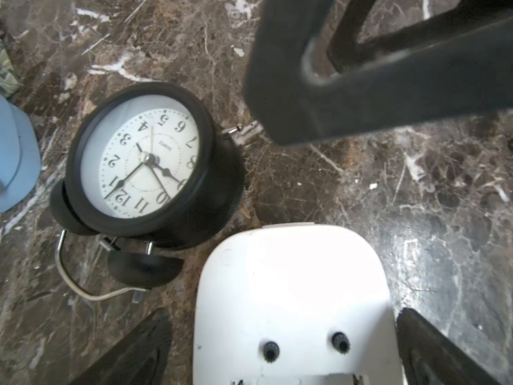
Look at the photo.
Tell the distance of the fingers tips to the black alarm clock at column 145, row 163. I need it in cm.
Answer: 10 centimeters
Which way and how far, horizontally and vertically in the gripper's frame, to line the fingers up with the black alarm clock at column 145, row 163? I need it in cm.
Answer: 8 centimeters left and 4 centimeters up
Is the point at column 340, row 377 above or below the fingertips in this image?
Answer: below
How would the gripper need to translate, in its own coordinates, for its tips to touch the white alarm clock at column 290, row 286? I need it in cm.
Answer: 0 centimeters right, 1 centimeter up, 1 centimeter forward
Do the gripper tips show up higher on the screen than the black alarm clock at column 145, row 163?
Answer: no
